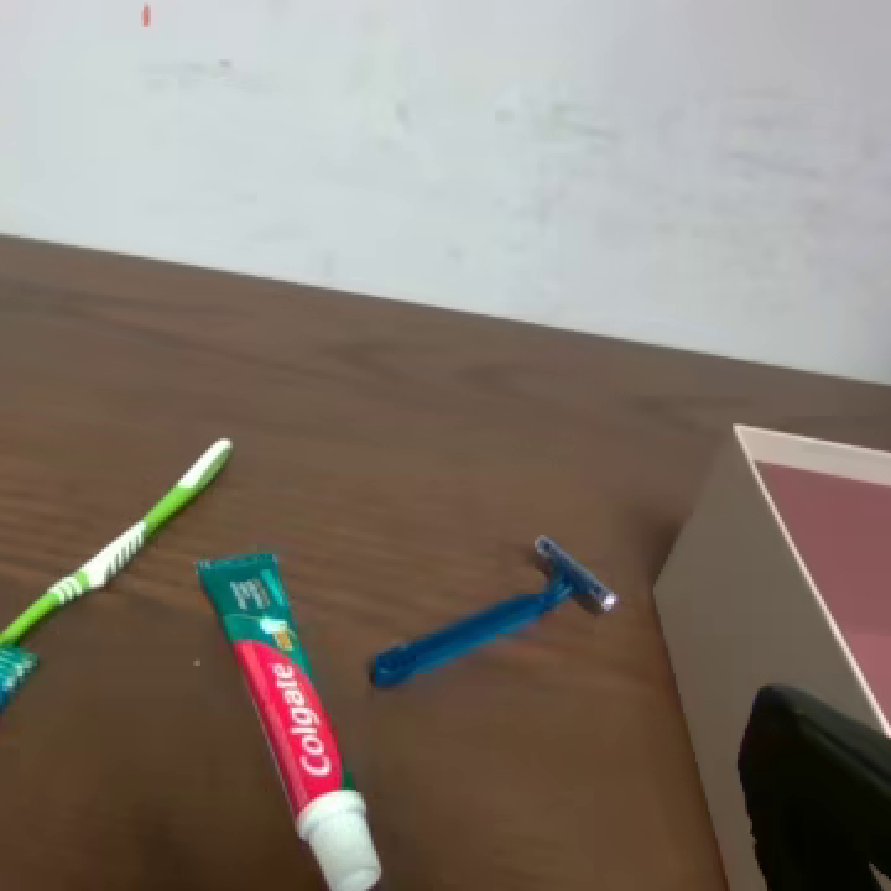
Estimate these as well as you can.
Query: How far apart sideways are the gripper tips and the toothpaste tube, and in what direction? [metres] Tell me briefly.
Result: It comes to 0.041 m left.
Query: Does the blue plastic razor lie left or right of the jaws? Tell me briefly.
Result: Pretty sure it's right.
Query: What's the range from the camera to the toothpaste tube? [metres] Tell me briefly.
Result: I'd estimate 0.324 m.
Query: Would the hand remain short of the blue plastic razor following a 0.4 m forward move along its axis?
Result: no
